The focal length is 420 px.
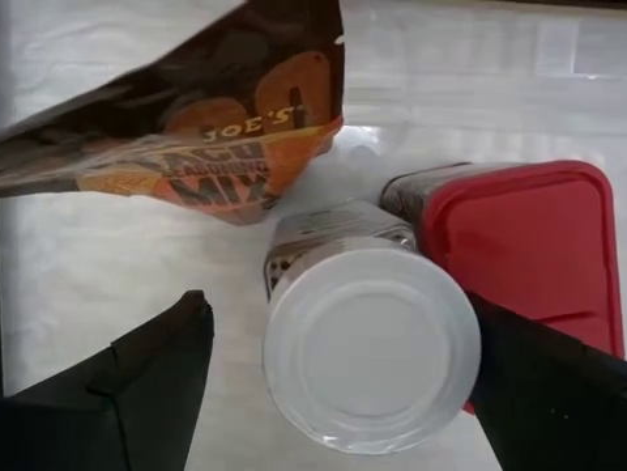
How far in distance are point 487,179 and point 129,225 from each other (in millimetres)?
150

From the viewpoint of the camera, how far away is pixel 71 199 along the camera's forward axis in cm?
18.5

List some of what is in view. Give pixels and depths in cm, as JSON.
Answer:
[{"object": "red box", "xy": [528, 242], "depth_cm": 11.0}, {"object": "upright white-lidded jar", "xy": [371, 340], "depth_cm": 8.2}, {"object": "crinkled orange-brown packet", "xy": [182, 131], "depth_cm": 8.0}]

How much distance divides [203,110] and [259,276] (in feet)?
0.410

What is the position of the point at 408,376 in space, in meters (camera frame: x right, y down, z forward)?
(0.018, 0.027, 0.083)

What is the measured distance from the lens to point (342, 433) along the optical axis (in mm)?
83

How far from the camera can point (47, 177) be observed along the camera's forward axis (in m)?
0.089

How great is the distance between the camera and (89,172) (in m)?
0.096

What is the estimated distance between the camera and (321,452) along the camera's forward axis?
208 millimetres

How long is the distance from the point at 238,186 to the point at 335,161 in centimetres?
6.6

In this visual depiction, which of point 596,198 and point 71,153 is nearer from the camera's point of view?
point 71,153

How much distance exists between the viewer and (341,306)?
8.1 centimetres

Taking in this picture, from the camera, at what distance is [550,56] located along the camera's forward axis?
0.601ft

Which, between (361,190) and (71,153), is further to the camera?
(361,190)

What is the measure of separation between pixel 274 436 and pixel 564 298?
150 mm

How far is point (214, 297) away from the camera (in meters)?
0.194

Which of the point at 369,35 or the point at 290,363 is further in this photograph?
the point at 369,35

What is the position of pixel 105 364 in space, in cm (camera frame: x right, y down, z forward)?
(-3.3, 2.1, 6.5)
